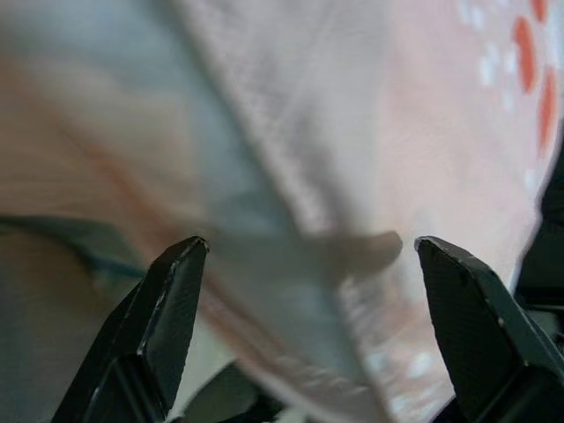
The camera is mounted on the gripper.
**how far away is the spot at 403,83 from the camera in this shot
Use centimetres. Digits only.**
10.9

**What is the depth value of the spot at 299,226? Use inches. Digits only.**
4.0

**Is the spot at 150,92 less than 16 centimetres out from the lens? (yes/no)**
yes

